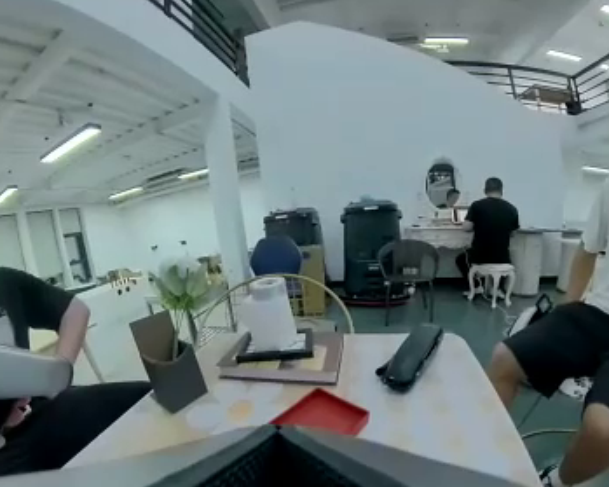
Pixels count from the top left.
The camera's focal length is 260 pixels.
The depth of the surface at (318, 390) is 0.38 m.
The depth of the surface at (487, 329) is 1.84 m.
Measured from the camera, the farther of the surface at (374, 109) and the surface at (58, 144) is the surface at (374, 109).
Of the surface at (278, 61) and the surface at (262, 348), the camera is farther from the surface at (278, 61).
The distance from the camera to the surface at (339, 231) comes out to 3.15 m.
